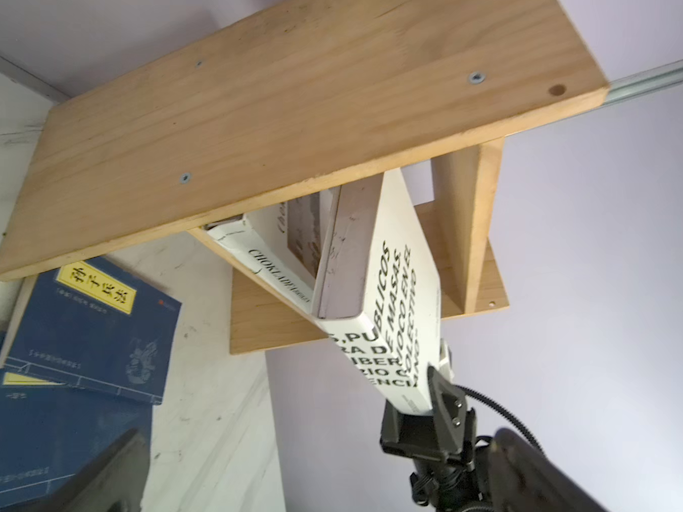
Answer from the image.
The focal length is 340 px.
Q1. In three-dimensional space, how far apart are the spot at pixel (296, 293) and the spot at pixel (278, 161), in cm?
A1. Around 17.7 cm

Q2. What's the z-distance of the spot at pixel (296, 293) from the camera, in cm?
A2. Around 38.1 cm

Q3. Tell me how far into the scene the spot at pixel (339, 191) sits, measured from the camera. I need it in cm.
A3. Around 24.3 cm

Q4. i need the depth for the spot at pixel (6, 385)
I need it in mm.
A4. Around 276 mm

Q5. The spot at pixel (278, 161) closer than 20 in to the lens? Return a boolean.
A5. True

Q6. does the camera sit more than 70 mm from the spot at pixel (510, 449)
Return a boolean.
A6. True

